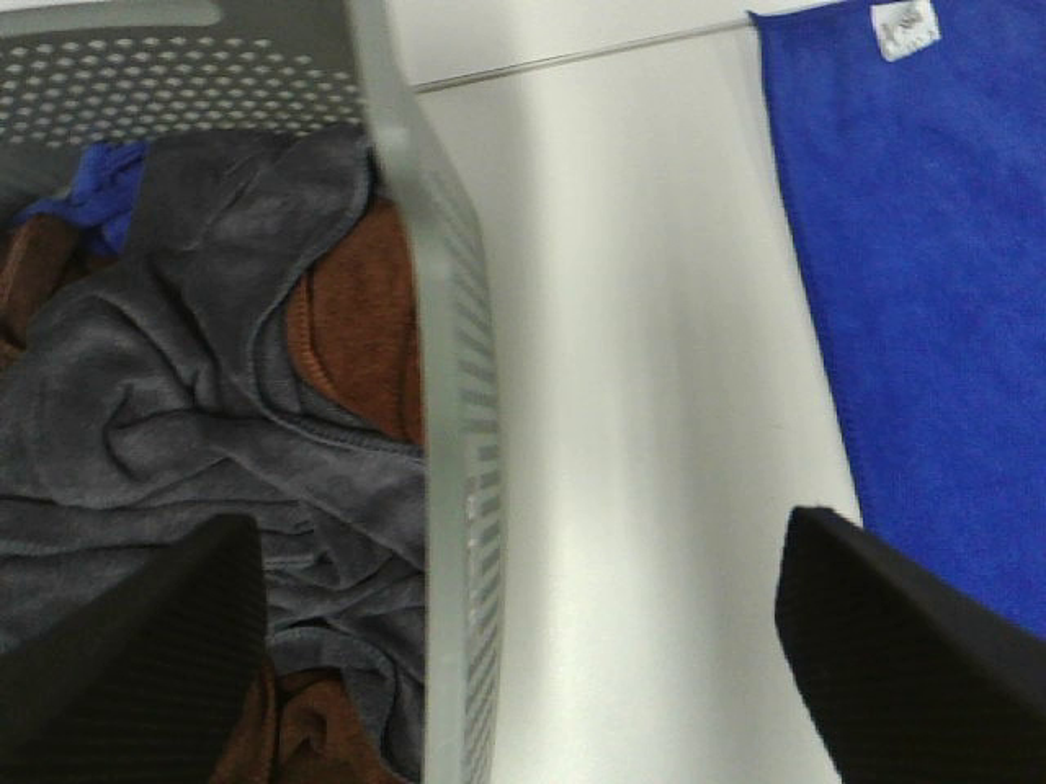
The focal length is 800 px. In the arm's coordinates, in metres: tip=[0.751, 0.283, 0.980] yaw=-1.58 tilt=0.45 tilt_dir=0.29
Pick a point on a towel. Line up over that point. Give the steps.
Towel: at (912, 155)
Spot straight below the gripper: (587, 461)
Gap right in the picture ≈ 0.147 m
Gap up in the picture ≈ 0.142 m
Picture right, in the arm's axes = (cos(yaw), sin(yaw)) = (cos(-1.58), sin(-1.58)) = (-0.009, -1.000)
Picture up, in the arm's axes = (-sin(yaw), cos(yaw)) = (1.000, -0.009)
Move = gap right * picture right + gap up * picture up = 0.147 * (-0.009, -1.000) + 0.142 * (1.000, -0.009) = (0.141, -0.148) m
Target = tip + move = (0.751, 0.283) + (0.141, -0.148) = (0.892, 0.135) m
Length of the move = sqrt(0.141^2 + (-0.148)^2) = 0.204 m
Lined up before the move (within 0.02 m)? 0.204 >= 0.02, so no
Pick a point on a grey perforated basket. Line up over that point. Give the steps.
Grey perforated basket: at (121, 69)
Spot straight below the gripper: (587, 461)
Gap right in the picture ≈ -0.170 m
Gap up in the picture ≈ 0.148 m
Picture right, in the arm's axes = (cos(yaw), sin(yaw)) = (cos(-1.58), sin(-1.58)) = (-0.009, -1.000)
Picture up, in the arm's axes = (-sin(yaw), cos(yaw)) = (1.000, -0.009)
Move = gap right * picture right + gap up * picture up = -0.170 * (-0.009, -1.000) + 0.148 * (1.000, -0.009) = (0.150, 0.169) m
Target = tip + move = (0.751, 0.283) + (0.150, 0.169) = (0.901, 0.452) m
Length of the move = sqrt(0.150^2 + 0.169^2) = 0.226 m
Lined up before the move (within 0.02 m)? 0.226 >= 0.02, so no
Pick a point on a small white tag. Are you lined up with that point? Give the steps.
Small white tag: at (906, 25)
Spot straight below the gripper: (587, 461)
Gap right in the picture ≈ 0.143 m
Gap up in the picture ≈ 0.202 m
Picture right, in the arm's axes = (cos(yaw), sin(yaw)) = (cos(-1.58), sin(-1.58)) = (-0.009, -1.000)
Picture up, in the arm's axes = (-sin(yaw), cos(yaw)) = (1.000, -0.009)
Move = gap right * picture right + gap up * picture up = 0.143 * (-0.009, -1.000) + 0.202 * (1.000, -0.009) = (0.201, -0.145) m
Target = tip + move = (0.751, 0.283) + (0.201, -0.145) = (0.952, 0.138) m
Length of the move = sqrt(0.201^2 + (-0.145)^2) = 0.248 m
Lined up (within 0.02 m)? 0.248 >= 0.02, so no
